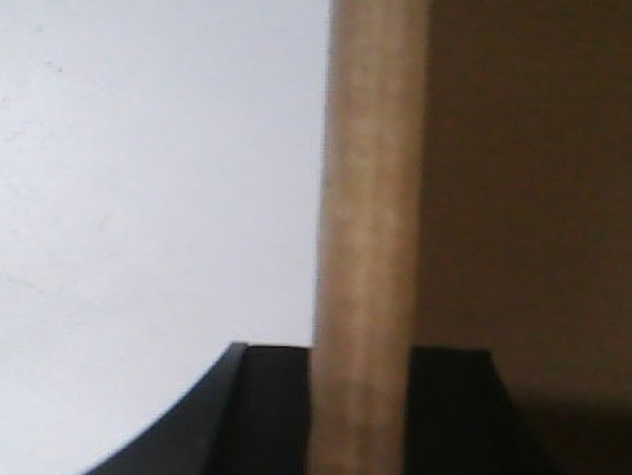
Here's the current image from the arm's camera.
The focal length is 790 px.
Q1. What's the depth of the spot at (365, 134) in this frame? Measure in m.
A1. about 0.079 meters

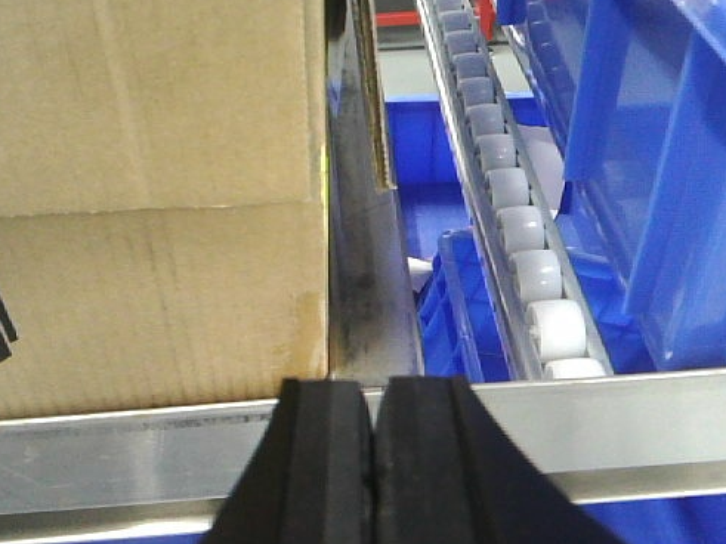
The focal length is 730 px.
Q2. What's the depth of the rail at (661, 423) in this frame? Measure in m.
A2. about 0.335 meters

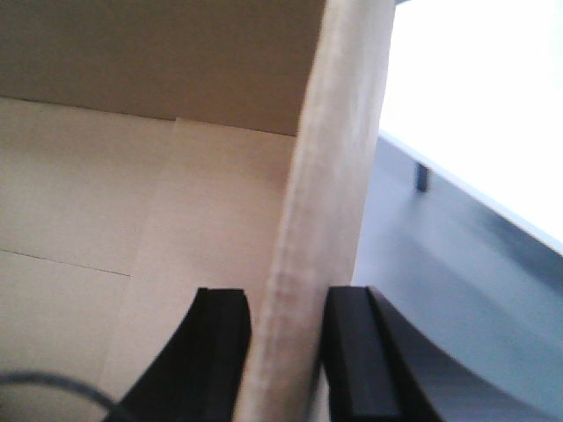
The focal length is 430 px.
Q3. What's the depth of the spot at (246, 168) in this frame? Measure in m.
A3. about 0.333 meters

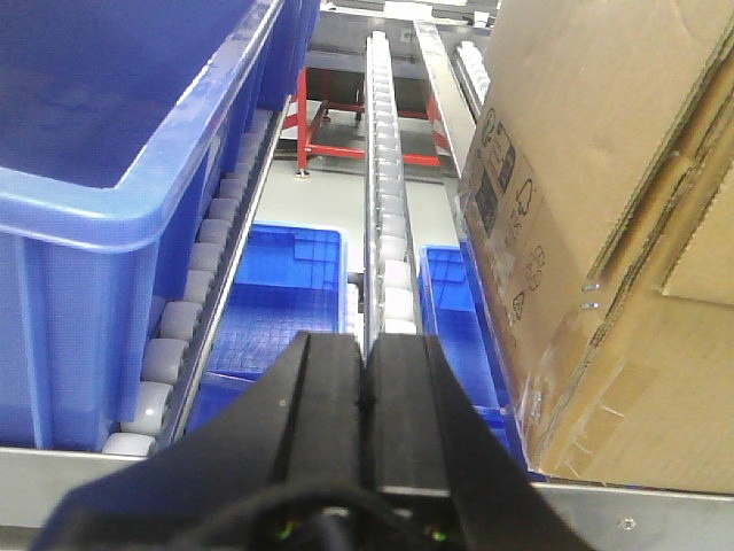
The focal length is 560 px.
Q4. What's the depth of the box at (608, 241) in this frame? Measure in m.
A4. about 0.238 meters

